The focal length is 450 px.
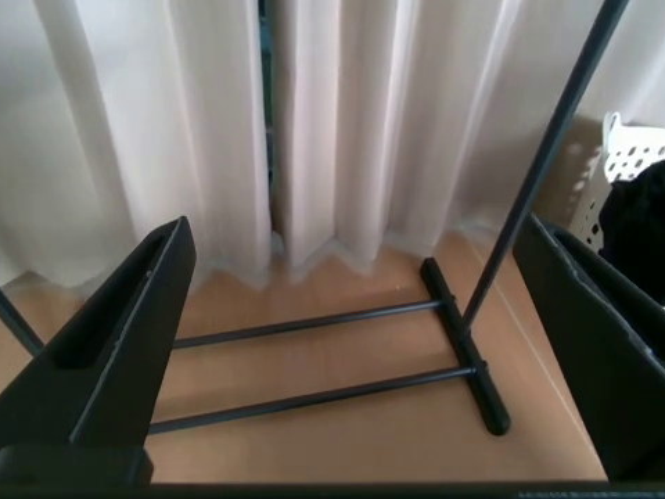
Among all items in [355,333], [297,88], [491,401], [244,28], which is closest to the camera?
[244,28]

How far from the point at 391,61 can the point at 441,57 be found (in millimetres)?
124

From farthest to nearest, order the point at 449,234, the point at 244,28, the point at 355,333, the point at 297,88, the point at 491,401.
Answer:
1. the point at 449,234
2. the point at 355,333
3. the point at 491,401
4. the point at 297,88
5. the point at 244,28

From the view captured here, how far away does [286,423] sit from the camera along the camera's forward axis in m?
0.824

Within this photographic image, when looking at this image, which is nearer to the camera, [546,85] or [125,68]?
[125,68]

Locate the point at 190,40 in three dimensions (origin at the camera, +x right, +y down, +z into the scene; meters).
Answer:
(-0.216, -0.317, 0.680)

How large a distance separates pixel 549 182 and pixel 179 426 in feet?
3.182

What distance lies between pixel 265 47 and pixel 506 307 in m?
0.740

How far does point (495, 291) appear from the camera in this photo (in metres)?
1.050

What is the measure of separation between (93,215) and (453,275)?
0.794 m

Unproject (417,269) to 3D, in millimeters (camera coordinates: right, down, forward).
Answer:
(203, 48, 1089)

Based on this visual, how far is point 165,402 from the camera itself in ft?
2.730

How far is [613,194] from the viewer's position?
0.770 meters

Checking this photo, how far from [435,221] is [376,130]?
0.315 meters

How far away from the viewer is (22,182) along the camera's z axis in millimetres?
771

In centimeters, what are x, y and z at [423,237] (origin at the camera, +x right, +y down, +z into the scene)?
(21.7, -2.9, 109.4)

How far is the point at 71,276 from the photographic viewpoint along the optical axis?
95.0cm

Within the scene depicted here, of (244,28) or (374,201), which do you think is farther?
(374,201)

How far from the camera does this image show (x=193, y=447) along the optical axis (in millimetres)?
788

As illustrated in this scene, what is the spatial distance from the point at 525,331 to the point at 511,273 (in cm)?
16.1

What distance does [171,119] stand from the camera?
76.6 centimetres

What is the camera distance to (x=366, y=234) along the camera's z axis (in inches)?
39.45

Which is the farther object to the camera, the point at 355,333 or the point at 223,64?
the point at 355,333
